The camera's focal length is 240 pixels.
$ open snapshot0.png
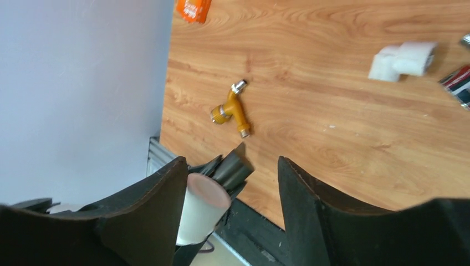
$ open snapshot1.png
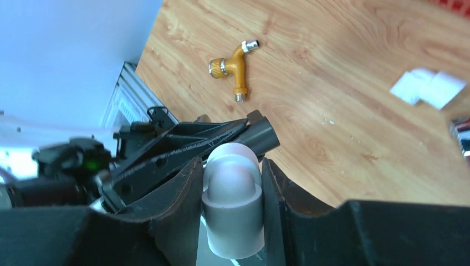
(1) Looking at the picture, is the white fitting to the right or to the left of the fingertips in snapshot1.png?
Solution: Right.
